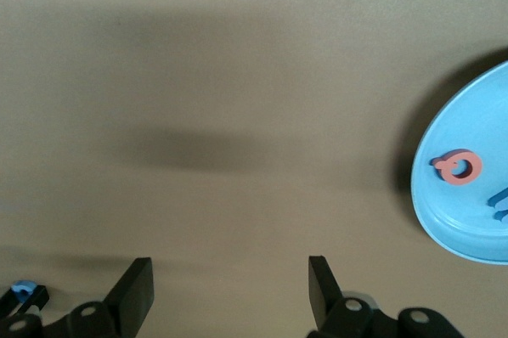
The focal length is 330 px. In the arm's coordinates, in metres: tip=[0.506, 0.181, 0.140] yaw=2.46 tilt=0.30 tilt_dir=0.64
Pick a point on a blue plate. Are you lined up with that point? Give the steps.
Blue plate: pixel (474, 217)
Going straight down, the gripper lands at: (250, 150)
Gap right in the image: about 0.210 m
Gap up in the image: about -0.064 m
Image right, in the arm's axes = (cos(yaw), sin(yaw)) = (cos(2.46), sin(2.46)) = (-0.777, 0.630)
Image up, in the arm's axes = (-sin(yaw), cos(yaw)) = (-0.630, -0.777)
Move = gap right * image right + gap up * image up = 0.210 * (-0.777, 0.630) + (-0.064) * (-0.630, -0.777) = (-0.123, 0.182) m
New position = tip + move = (0.506, 0.181) + (-0.123, 0.182) = (0.383, 0.363) m
Length of the move = sqrt((-0.123)^2 + 0.182^2) = 0.220 m
Lined up (within 0.02 m)? 0.220 >= 0.02, so no
